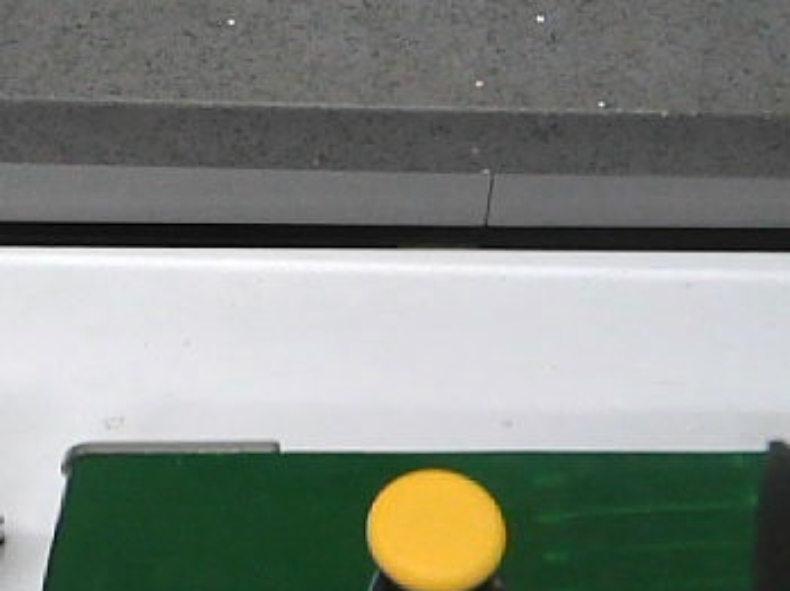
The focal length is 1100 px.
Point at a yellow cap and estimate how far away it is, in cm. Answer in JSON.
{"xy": [434, 526], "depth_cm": 31.2}
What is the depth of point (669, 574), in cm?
38.2
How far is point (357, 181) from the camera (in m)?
0.561
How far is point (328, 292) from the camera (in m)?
0.567
